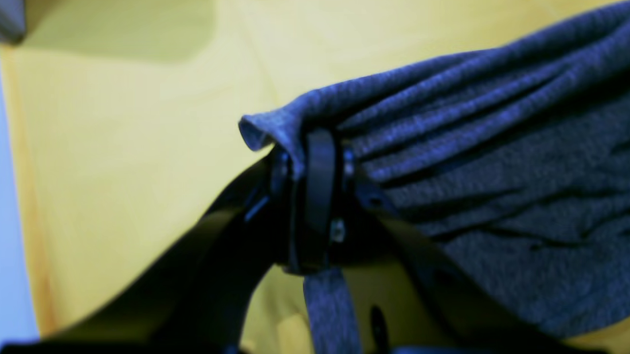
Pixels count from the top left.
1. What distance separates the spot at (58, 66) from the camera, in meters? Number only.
0.275
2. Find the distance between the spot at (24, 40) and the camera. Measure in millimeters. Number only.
283
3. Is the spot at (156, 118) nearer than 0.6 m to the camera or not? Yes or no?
yes
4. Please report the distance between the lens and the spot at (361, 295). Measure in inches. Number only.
3.6
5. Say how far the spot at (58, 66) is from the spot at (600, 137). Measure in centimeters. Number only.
44.6
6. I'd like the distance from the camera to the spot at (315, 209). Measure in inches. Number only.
3.9
